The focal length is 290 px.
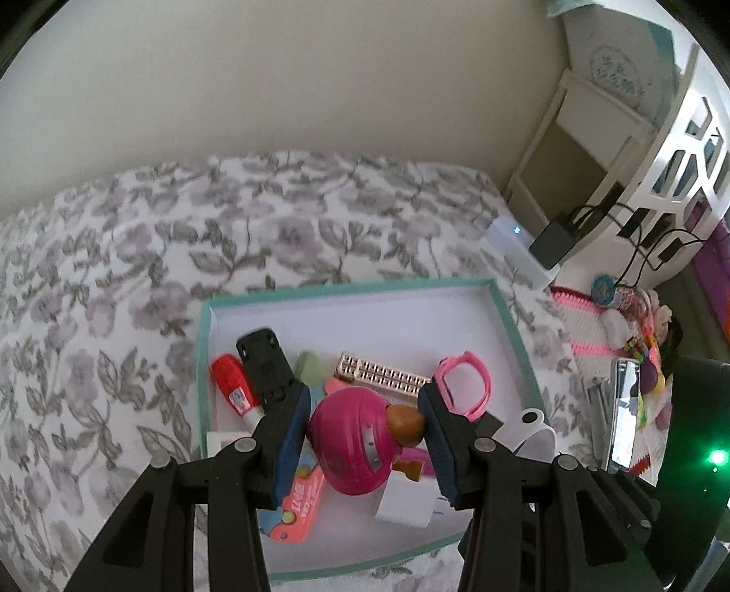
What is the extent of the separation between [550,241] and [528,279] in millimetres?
66

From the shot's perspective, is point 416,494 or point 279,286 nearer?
point 416,494

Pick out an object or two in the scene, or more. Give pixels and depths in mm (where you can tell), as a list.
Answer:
- red tube (233, 391): 200 mm
- floral bedspread (126, 285): 251 mm
- teal-rimmed white tray (507, 318): 279 mm
- pink helmet (351, 445): 85 mm
- white shelf (684, 148)

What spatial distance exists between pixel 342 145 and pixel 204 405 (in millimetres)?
443

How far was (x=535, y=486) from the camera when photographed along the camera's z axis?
0.058 meters

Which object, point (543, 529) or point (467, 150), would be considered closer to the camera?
point (543, 529)

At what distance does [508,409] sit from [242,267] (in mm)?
310

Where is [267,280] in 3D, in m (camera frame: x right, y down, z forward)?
(-0.098, -0.016, 0.283)

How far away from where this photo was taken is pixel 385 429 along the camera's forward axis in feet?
0.298

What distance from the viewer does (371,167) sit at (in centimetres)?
42.9

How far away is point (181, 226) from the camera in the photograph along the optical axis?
290 millimetres

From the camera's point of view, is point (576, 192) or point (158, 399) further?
point (576, 192)

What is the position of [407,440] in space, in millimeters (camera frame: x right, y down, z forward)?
(15, 51, 92)

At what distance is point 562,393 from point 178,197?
563 millimetres

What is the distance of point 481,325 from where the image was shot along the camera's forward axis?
0.967 feet

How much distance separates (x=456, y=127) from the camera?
1.469ft

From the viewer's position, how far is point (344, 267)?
0.310m

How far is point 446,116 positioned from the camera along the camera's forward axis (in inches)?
16.93
